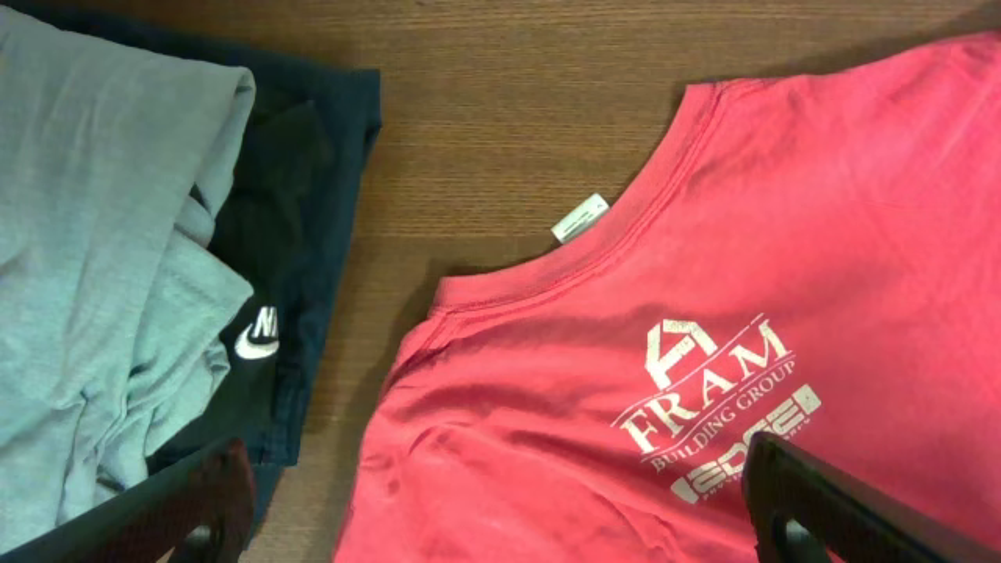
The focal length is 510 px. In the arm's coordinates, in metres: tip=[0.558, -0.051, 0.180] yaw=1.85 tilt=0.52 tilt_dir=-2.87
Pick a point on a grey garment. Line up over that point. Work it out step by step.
Grey garment: at (122, 118)
Spot straight below the gripper: (495, 364)
Offset right in the image ≈ -0.147 m
Offset up in the image ≈ 0.101 m
Image right, in the arm's axes = (cos(yaw), sin(yaw)) = (cos(1.85), sin(1.85)) = (-0.276, 0.961)
Image up, in the arm's axes = (-sin(yaw), cos(yaw)) = (-0.961, -0.276)
Move = offset right * image right + offset up * image up = -0.147 * (-0.276, 0.961) + 0.101 * (-0.961, -0.276) = (-0.056, -0.169) m
Target = tip + move = (0.558, -0.051) + (-0.056, -0.169) = (0.502, -0.220) m
Length of the move = sqrt((-0.056)^2 + (-0.169)^2) = 0.178 m
Lined up before moving (within 0.02 m)? 0.178 >= 0.02, so no
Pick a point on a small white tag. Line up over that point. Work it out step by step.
Small white tag: at (588, 211)
Spot straight below the gripper: (495, 364)
Offset right in the image ≈ 0.051 m
Offset up in the image ≈ 0.085 m
Image right, in the arm's axes = (cos(yaw), sin(yaw)) = (cos(1.85), sin(1.85)) = (-0.276, 0.961)
Image up, in the arm's axes = (-sin(yaw), cos(yaw)) = (-0.961, -0.276)
Move = offset right * image right + offset up * image up = 0.051 * (-0.276, 0.961) + 0.085 * (-0.961, -0.276) = (-0.096, 0.026) m
Target = tip + move = (0.558, -0.051) + (-0.096, 0.026) = (0.462, -0.025) m
Length of the move = sqrt((-0.096)^2 + 0.026^2) = 0.099 m
Lined up before moving (within 0.02 m)? 0.099 >= 0.02, so no
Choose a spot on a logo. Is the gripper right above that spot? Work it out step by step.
Logo: at (252, 351)
Spot straight below the gripper: (495, 364)
Offset right in the image ≈ -0.113 m
Offset up in the image ≈ 0.008 m
Image right, in the arm's axes = (cos(yaw), sin(yaw)) = (cos(1.85), sin(1.85)) = (-0.276, 0.961)
Image up, in the arm's axes = (-sin(yaw), cos(yaw)) = (-0.961, -0.276)
Move = offset right * image right + offset up * image up = -0.113 * (-0.276, 0.961) + 0.008 * (-0.961, -0.276) = (0.024, -0.111) m
Target = tip + move = (0.558, -0.051) + (0.024, -0.111) = (0.582, -0.162) m
Length of the move = sqrt(0.024^2 + (-0.111)^2) = 0.114 m
Lined up (within 0.02 m)? 0.114 >= 0.02, so no
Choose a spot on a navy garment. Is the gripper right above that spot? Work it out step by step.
Navy garment: at (297, 83)
Spot straight below the gripper: (495, 364)
Offset right in the image ≈ -0.095 m
Offset up in the image ≈ 0.134 m
Image right, in the arm's axes = (cos(yaw), sin(yaw)) = (cos(1.85), sin(1.85)) = (-0.276, 0.961)
Image up, in the arm's axes = (-sin(yaw), cos(yaw)) = (-0.961, -0.276)
Move = offset right * image right + offset up * image up = -0.095 * (-0.276, 0.961) + 0.134 * (-0.961, -0.276) = (-0.103, -0.128) m
Target = tip + move = (0.558, -0.051) + (-0.103, -0.128) = (0.455, -0.179) m
Length of the move = sqrt((-0.103)^2 + (-0.128)^2) = 0.164 m
Lined up (within 0.02 m)? 0.164 >= 0.02, so no
